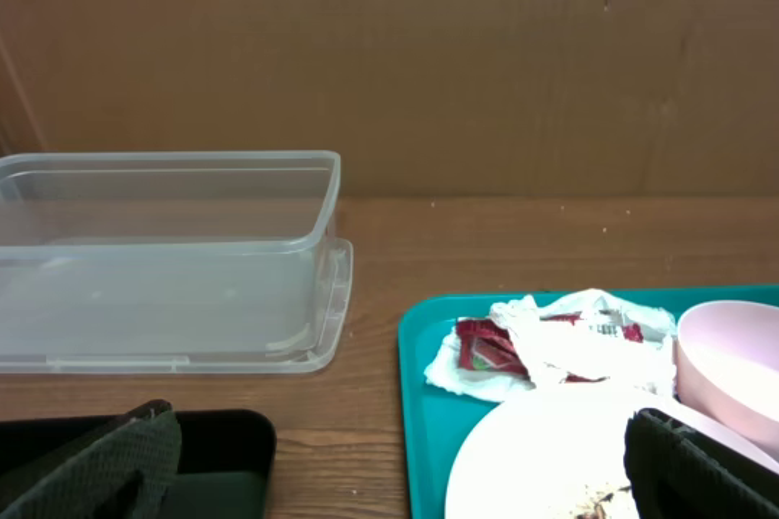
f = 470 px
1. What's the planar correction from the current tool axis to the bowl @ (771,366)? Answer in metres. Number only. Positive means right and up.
(0.254, -0.135)
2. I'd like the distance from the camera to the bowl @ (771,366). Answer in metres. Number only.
0.322
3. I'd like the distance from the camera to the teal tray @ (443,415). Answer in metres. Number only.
0.301
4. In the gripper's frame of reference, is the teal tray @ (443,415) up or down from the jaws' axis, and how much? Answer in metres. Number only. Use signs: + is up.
-0.149
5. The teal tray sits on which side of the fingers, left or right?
right
